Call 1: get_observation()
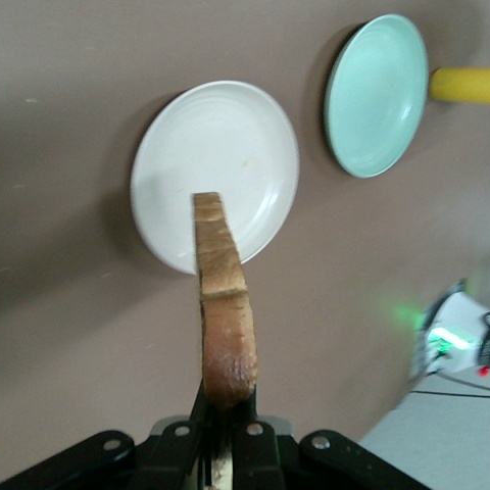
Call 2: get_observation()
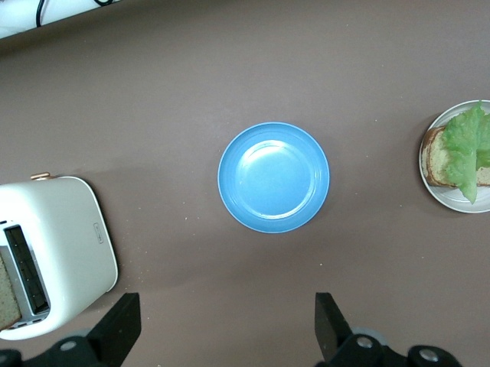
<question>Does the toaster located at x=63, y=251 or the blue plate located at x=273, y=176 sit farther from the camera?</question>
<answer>The blue plate</answer>
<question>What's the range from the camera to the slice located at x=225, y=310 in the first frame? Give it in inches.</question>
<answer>5.2 inches</answer>
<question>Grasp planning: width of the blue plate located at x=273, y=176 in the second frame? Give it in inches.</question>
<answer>7.9 inches</answer>
